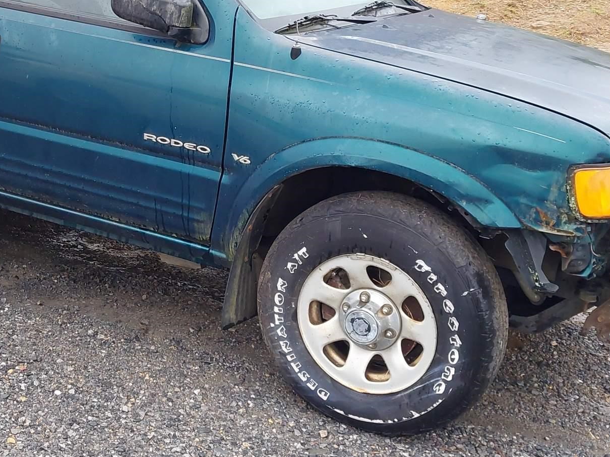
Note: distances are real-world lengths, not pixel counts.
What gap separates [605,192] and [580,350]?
4.35 ft

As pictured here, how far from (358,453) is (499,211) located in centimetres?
91

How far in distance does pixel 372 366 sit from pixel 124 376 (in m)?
0.89

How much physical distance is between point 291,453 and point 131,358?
0.81 metres

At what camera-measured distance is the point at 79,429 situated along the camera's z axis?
131 inches

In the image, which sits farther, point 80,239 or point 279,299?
point 80,239

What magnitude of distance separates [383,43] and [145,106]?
0.85m

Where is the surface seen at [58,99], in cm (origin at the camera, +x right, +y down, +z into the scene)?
(-91, -47, 365)

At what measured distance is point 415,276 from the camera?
328 cm

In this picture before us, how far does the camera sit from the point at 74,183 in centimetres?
376

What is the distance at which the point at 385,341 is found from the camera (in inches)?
134

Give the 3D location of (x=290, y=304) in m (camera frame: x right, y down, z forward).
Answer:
(-0.05, 0.26, 3.50)

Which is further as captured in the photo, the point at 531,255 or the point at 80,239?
the point at 80,239

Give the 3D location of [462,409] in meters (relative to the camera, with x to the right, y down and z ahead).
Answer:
(0.49, 0.57, 3.37)

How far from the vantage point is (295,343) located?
11.6 ft

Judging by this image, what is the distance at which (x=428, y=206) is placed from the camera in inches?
132

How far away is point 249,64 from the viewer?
11.1 ft

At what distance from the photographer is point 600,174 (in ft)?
10.2

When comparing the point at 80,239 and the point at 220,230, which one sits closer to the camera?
the point at 220,230

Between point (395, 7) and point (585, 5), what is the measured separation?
8.18 meters

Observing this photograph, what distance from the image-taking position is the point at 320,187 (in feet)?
11.9
